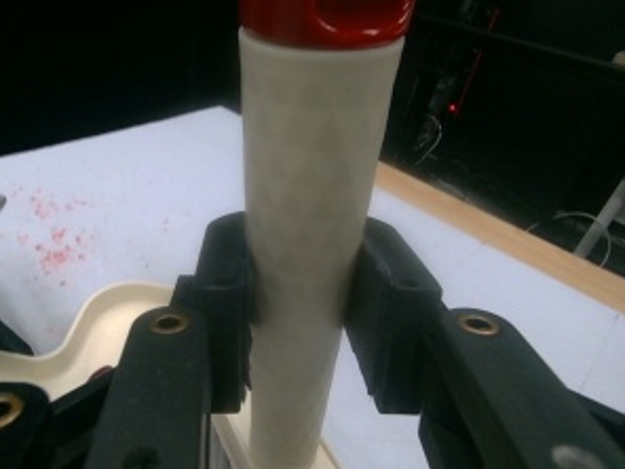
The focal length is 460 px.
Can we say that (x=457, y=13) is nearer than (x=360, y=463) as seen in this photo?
No

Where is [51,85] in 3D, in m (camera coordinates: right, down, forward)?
(-0.644, -0.369, 1.066)

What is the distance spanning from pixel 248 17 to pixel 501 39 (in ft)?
3.72

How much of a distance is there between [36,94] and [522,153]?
1.63 m

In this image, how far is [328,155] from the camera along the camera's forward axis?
7.1 centimetres

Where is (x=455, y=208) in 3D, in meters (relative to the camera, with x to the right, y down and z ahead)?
(0.162, -0.030, 0.553)

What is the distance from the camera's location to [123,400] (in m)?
0.05

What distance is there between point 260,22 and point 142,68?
1356mm

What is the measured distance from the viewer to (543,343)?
368mm

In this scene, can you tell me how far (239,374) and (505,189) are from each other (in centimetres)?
198.5

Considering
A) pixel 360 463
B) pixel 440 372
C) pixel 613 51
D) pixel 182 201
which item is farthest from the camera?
pixel 613 51

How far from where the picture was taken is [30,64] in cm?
100.5

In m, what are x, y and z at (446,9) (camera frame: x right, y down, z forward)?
(0.510, -0.868, 1.843)

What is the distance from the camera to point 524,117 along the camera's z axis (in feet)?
5.81

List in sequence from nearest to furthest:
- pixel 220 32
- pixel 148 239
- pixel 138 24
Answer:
pixel 148 239
pixel 138 24
pixel 220 32

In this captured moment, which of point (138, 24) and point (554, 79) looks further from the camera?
point (554, 79)

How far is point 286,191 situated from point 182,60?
1427 mm

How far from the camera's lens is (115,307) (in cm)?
30.0

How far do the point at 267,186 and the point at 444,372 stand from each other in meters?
0.04

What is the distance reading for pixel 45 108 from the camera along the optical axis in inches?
42.45

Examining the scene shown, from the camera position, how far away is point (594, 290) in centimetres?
47.0

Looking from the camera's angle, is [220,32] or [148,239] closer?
[148,239]

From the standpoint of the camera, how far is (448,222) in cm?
52.3
